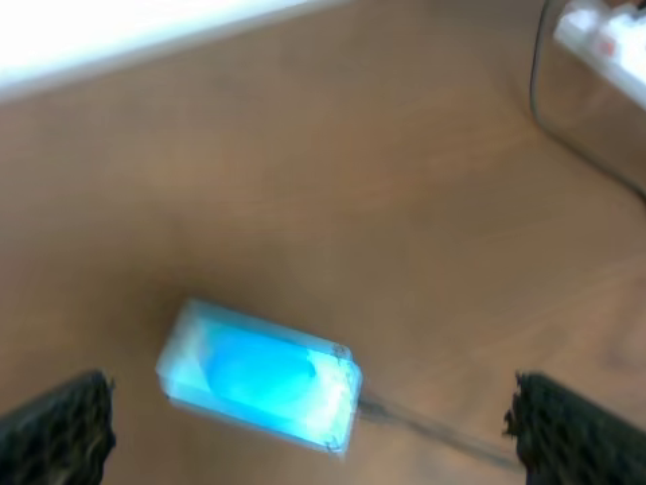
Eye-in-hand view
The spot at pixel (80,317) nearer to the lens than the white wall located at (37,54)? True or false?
true
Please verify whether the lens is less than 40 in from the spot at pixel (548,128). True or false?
true
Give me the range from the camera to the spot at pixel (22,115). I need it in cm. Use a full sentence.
From the viewpoint of this photo, the spot at pixel (22,115) is 48.0 cm away.
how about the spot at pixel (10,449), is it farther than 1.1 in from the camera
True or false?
true
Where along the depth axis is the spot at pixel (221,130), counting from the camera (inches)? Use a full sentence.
The spot at pixel (221,130) has a depth from the camera of 19.0 in.
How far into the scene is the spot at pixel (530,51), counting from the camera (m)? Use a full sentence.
Relative to the camera, the spot at pixel (530,51) sits at a depth of 0.580 m.
